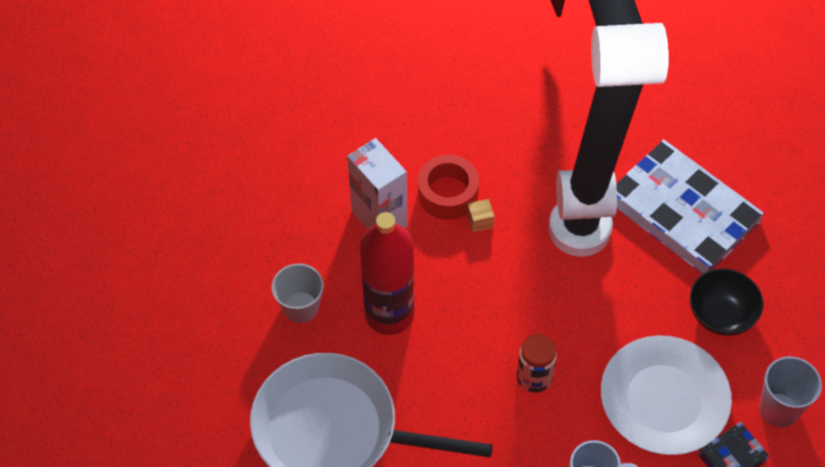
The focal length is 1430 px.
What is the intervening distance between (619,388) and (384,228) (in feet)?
1.691

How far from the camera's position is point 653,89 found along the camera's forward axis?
278.0 centimetres

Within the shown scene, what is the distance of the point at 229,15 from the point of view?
2882mm

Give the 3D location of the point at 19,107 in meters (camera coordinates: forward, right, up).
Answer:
(2.766, -0.758, 0.243)

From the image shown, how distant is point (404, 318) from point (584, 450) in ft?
1.280

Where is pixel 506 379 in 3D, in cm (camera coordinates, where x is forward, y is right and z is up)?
(246.2, 16.1, -25.2)

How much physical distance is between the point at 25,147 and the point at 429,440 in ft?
3.233

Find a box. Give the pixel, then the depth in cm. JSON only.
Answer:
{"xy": [376, 185], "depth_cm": 245.2}

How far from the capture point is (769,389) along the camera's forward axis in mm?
2326

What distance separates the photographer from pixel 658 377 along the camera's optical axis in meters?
2.459

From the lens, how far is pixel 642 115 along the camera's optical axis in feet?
9.019

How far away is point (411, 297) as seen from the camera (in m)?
2.438

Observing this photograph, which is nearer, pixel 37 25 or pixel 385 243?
pixel 385 243

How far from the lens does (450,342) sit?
2499 millimetres

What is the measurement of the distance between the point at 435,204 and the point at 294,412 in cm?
46.1

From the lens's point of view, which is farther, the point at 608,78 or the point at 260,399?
the point at 260,399

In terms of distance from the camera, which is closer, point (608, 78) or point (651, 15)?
point (608, 78)

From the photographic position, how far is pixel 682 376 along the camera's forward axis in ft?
8.069
